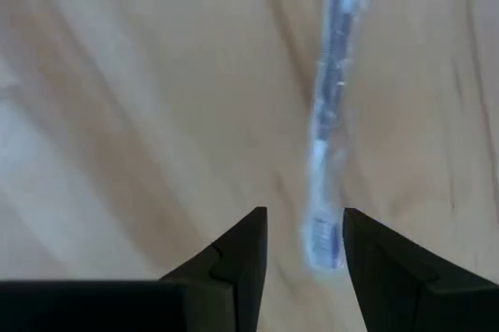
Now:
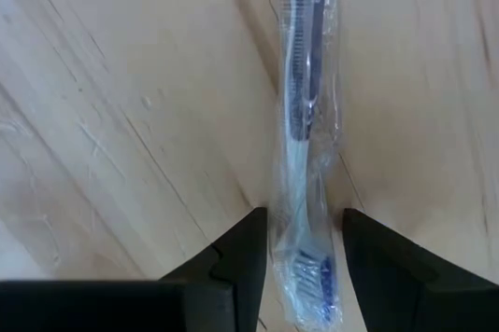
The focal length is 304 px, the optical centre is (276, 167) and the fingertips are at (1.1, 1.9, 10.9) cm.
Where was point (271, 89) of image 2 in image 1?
[302, 97]
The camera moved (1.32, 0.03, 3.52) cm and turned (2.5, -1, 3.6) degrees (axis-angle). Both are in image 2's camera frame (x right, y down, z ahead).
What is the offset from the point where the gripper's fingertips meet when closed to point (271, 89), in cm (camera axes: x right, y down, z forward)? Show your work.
In image 1: (302, 97)
Lens distortion: small
With the camera's turn undone = (302, 97) rotated by (-2.5, 1, -3.6) degrees = (303, 109)
Parallax in x = 303 - 271 = 32 px
Pixels from centre = 303 - 276 = 27 px
Depth = (focal length * move right - pixels from centre * move ahead) / parallax = (304 * 1.32 - 27 * 3.52) / 32 = (401.28 - 95.04) / 32 = 306.24 / 32 = 9.6 cm
Right of the camera = (x - centre x) * depth / focal length = (271 - 276) * 9.6 / 304 = -0.2 cm
Down from the camera = (y - centre y) * depth / focal length = (89 - 167) * 9.6 / 304 = -2.5 cm
From the fingertips = (right, down, depth) - fingertips = (-0.2, -2.5, 9.6) - (1.1, 1.9, 10.9) = (-1.3, -4.4, -1.3) cm
Would closing now pinch that exact spot? no
